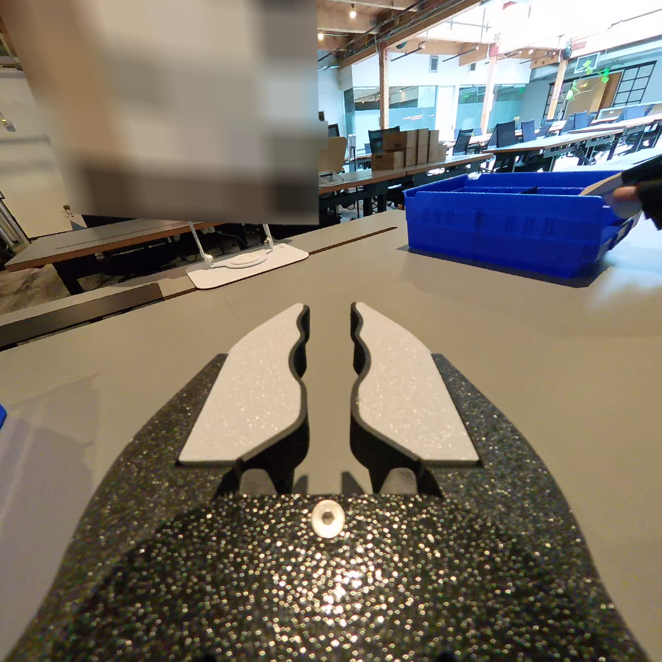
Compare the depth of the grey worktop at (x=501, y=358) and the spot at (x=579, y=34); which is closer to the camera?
the grey worktop at (x=501, y=358)
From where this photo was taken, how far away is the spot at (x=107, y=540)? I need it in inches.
2.0 in
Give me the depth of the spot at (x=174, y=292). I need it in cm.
48.7 cm
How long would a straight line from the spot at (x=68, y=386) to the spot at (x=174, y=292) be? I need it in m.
0.231 m
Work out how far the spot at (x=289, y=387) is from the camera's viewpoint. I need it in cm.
8.2 cm
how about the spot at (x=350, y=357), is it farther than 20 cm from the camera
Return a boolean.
true
